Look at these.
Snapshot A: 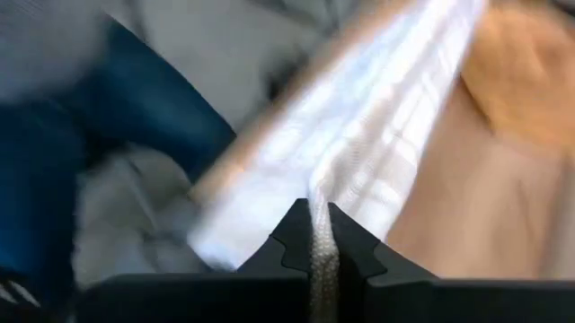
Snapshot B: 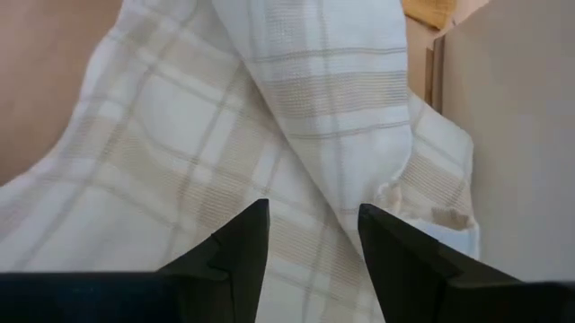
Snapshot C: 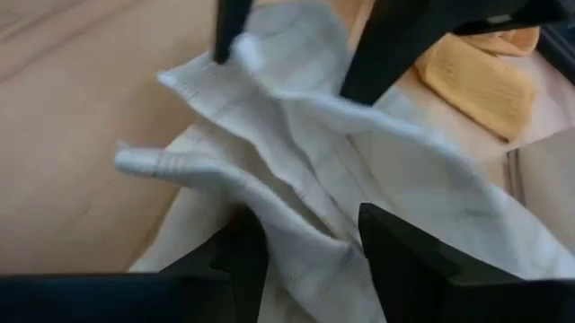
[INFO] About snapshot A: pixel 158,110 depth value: 0.662 metres.
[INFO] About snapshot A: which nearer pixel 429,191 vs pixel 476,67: Pixel 429,191.
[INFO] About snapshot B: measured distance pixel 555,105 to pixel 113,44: 0.268 metres.
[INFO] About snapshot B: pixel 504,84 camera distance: 0.213 metres.
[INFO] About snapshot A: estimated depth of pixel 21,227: 0.541 metres.
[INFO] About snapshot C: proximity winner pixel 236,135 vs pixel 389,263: Pixel 389,263.
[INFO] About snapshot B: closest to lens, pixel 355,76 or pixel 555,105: Pixel 355,76.
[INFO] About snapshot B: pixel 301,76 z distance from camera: 0.145 metres.
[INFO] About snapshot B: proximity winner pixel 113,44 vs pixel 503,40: Pixel 113,44.
